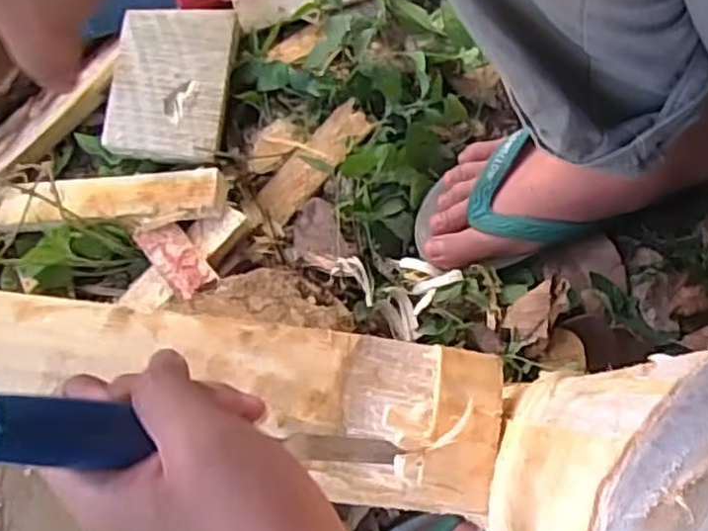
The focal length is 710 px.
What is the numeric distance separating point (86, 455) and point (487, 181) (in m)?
0.371

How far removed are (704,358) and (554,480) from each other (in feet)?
0.269

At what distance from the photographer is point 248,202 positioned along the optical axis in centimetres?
61.1

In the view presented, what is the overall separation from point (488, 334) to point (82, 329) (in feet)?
0.922

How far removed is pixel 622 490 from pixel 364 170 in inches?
15.74

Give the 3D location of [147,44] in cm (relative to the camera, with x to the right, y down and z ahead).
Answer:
(-17.4, -18.7, 60.5)

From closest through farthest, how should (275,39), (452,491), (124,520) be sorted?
(124,520) → (452,491) → (275,39)

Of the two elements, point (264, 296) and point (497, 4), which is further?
point (264, 296)

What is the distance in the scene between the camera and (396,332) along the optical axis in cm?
56.0

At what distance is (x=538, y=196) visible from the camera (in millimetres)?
532

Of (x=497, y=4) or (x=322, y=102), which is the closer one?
(x=497, y=4)

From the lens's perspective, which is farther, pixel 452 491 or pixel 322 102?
pixel 322 102

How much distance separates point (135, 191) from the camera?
595mm

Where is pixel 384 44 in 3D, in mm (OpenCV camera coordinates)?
(28, -200, 630)

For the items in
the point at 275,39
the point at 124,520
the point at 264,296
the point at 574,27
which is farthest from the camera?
the point at 275,39

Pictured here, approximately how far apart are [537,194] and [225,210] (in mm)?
250

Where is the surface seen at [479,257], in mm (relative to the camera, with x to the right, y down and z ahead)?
(99, -6, 551)

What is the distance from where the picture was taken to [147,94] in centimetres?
60.0

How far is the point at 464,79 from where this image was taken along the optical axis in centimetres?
61.0

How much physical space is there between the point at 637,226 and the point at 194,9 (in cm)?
41.6

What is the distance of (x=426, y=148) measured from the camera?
59.1 cm

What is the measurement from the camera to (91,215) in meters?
0.599

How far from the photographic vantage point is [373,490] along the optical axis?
40.0 centimetres
